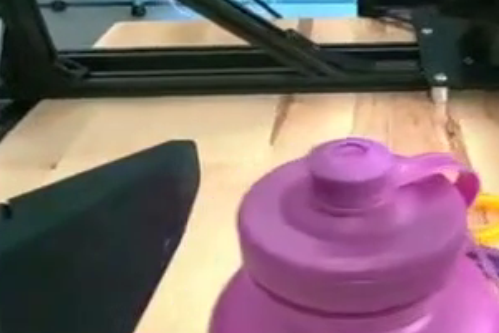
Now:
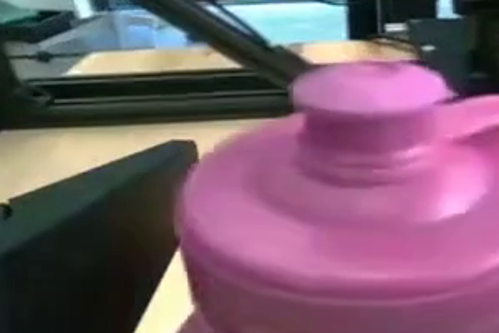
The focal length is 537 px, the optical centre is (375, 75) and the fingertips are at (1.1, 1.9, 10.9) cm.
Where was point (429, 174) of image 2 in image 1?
[384, 207]
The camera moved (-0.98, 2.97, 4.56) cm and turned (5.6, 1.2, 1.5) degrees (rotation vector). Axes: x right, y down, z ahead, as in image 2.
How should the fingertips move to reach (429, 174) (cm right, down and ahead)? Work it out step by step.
In image 1: (384, 207)
Lens distortion: small
With the camera's turn undone = (384, 207) rotated by (-5.6, -1.2, -1.5) degrees = (377, 264)
Parallax in y = 264 − 174 = 90 px
Pixels from centre = 264 − 75 = 189 px
Depth = (focal length × move down − pixels from centre × move ahead) ÷ parallax = (537 × 2.97 − 189 × 4.56) ÷ 90 = (1594.89 − 861.84) ÷ 90 = 733.05 ÷ 90 = 8.1 cm
Right of the camera = (x − centre x) × depth ÷ focal length = (429 − 375) × 8.1 ÷ 537 = 0.8 cm
Down from the camera = (y − centre y) × depth ÷ focal length = (174 − 75) × 8.1 ÷ 537 = 1.5 cm
Offset = (right, down, depth) − fingertips = (0.8, 1.5, 8.1) − (1.1, 1.9, 10.9) = (-0.3, -0.4, -2.8) cm
Between the fingers? maybe
